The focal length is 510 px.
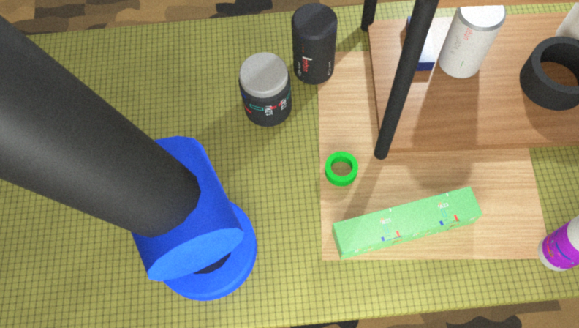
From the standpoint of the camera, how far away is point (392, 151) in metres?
0.755

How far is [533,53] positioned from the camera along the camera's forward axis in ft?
2.441

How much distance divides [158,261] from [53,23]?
5.391 ft

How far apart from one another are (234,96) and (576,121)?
0.522 meters

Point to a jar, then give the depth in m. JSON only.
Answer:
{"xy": [265, 89], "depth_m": 0.696}

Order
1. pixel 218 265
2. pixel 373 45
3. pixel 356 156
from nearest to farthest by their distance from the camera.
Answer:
pixel 218 265 < pixel 356 156 < pixel 373 45

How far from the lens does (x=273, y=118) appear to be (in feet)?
2.483

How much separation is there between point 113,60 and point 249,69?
277mm

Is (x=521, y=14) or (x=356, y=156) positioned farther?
(x=521, y=14)

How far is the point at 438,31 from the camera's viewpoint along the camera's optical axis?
82.5 cm

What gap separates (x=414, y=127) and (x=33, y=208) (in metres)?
0.575

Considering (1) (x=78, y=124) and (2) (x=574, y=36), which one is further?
(2) (x=574, y=36)

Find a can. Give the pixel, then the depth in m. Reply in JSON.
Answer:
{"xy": [313, 42], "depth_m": 0.709}

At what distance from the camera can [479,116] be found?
75.9 centimetres

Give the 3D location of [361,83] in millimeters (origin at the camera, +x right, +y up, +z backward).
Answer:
(116, 128, -810)

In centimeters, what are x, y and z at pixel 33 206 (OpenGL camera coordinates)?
(-37.5, -6.3, -74.5)

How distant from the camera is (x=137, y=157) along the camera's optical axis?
381 millimetres

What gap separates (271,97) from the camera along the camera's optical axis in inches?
27.93

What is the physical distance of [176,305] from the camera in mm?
681
